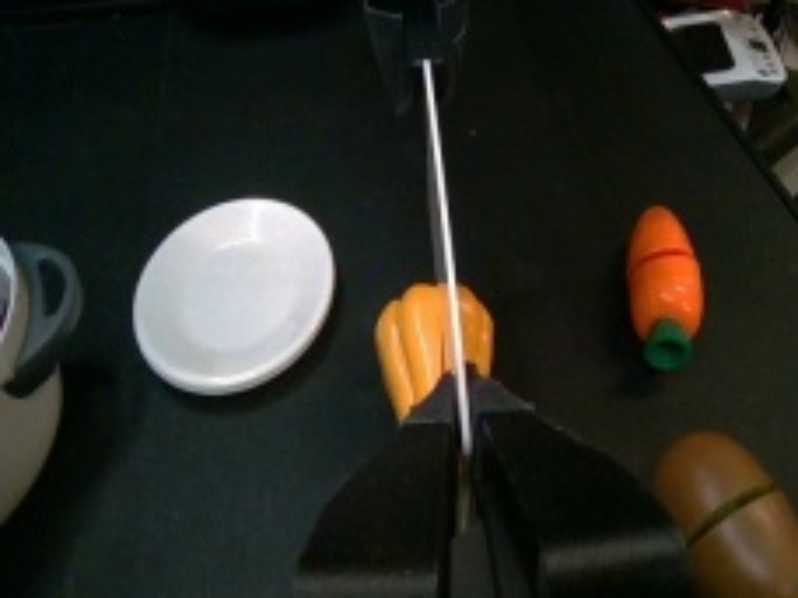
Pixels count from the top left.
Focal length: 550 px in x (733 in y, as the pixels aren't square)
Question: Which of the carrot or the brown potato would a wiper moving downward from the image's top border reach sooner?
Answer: the carrot

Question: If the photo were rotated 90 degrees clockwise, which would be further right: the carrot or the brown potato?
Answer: the carrot

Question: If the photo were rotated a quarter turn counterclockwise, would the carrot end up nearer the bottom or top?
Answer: top

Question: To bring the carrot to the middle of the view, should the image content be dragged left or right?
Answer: left

